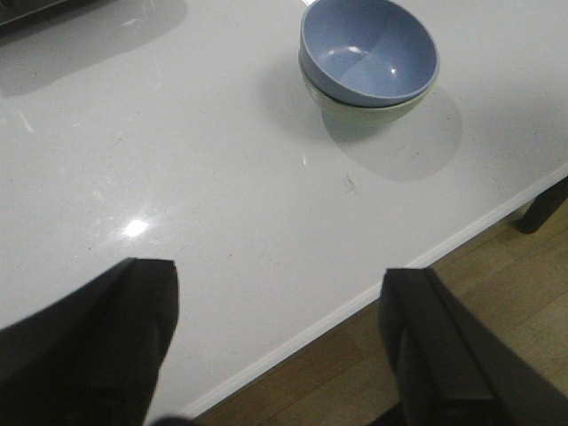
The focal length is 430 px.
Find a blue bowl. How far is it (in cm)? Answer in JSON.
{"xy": [367, 53], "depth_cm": 46.4}
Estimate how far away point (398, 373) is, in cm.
9.8
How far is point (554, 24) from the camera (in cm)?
51.0
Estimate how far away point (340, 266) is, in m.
0.374
